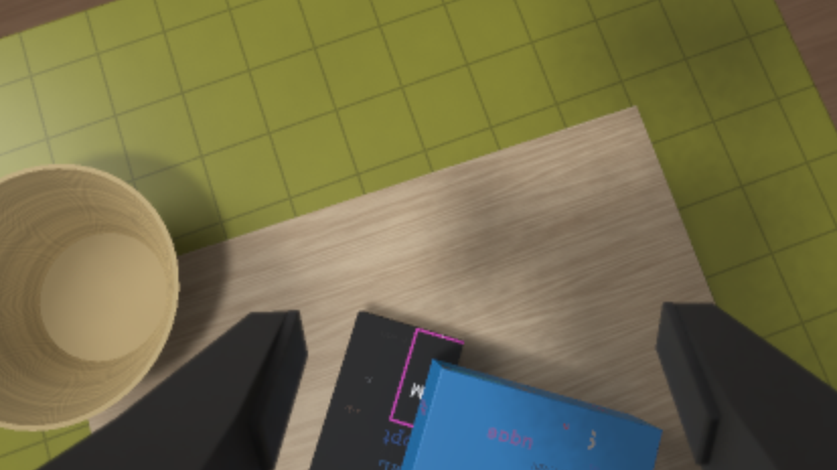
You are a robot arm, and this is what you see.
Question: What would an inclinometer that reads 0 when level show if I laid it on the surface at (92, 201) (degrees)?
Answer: 63

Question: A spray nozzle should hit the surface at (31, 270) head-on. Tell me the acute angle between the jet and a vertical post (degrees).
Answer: 62

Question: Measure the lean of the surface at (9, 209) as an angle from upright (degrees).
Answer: 27

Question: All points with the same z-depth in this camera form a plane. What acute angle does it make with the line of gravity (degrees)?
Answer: 82

